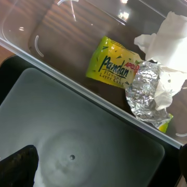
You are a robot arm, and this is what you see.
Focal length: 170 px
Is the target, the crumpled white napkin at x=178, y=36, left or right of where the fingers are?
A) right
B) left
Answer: A
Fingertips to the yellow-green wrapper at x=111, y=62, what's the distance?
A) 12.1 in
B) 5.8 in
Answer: B
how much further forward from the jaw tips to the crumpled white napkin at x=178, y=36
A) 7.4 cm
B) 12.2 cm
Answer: B
